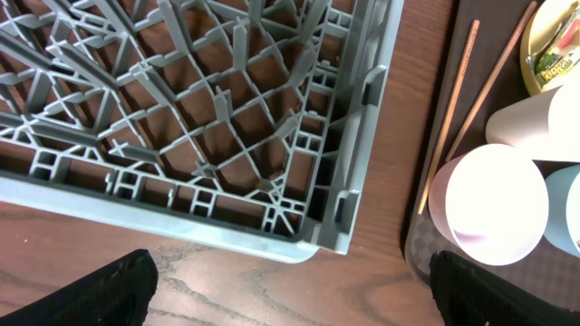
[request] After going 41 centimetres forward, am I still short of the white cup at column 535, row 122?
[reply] no
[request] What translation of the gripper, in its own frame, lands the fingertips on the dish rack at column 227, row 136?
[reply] 6.3 centimetres left / 3.1 centimetres down / 20.0 centimetres forward
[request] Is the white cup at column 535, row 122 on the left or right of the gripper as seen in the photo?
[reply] right
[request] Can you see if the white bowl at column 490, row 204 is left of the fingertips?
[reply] no
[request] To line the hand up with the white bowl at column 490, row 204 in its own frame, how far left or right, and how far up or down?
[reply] 22.3 centimetres right / 11.2 centimetres down
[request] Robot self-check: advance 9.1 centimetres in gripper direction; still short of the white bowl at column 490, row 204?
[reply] yes
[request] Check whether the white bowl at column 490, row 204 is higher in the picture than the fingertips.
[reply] yes
